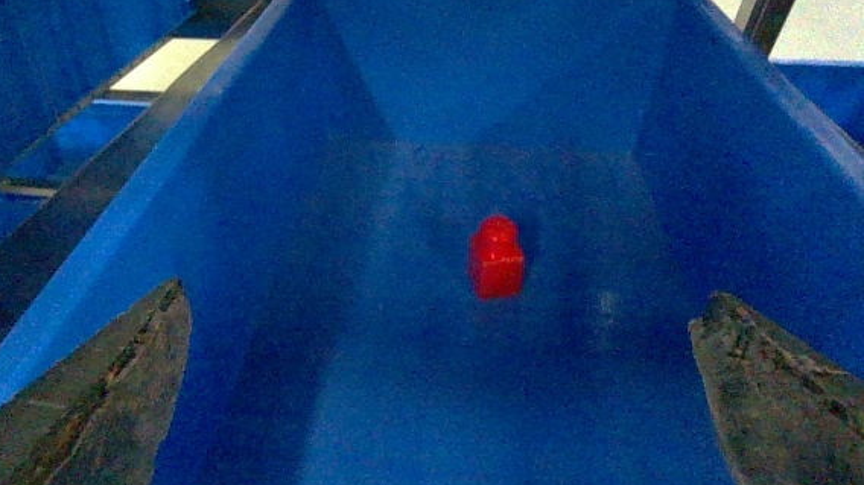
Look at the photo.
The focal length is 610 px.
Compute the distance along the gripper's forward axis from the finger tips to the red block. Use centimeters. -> 26.1
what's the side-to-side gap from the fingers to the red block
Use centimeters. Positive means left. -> -6.4
